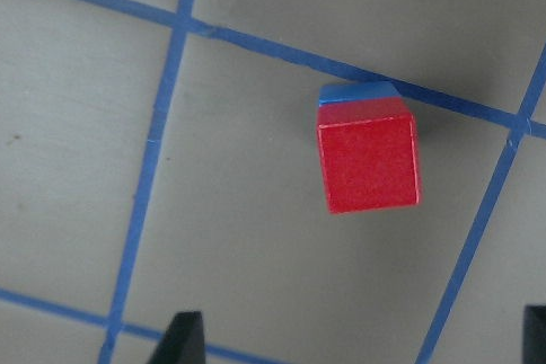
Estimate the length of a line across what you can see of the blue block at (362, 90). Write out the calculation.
True span ≈ 4.6 cm
Edges: (319, 95), (393, 87)
Span in pixels = sqrt((393 - 319)^2 + (95 - 87)^2) = 74 px
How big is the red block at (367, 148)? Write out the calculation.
True span ≈ 5.8 cm
Edges: (363, 101), (374, 207)
Span in pixels = sqrt((374 - 363)^2 + (207 - 101)^2) = 107 px
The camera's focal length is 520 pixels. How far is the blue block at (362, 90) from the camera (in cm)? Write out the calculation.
Distance from the camera = focal length * true span / span in pixels = 520 * 4.6 / 74 = 32.3 cm
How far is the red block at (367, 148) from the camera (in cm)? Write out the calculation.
Distance from the camera = focal length * true span / span in pixels = 520 * 5.8 / 107 = 28.2 cm
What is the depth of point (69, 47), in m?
0.344
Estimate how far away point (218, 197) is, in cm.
37.1
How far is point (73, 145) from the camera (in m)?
0.362
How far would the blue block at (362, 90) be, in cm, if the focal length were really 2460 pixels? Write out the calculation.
Distance from the camera = focal length * true span / span in pixels = 2460 * 4.6 / 74 = 152.9 cm
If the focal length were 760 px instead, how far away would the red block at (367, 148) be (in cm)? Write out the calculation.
Distance from the camera = focal length * true span / span in pixels = 760 * 5.8 / 107 = 41.2 cm
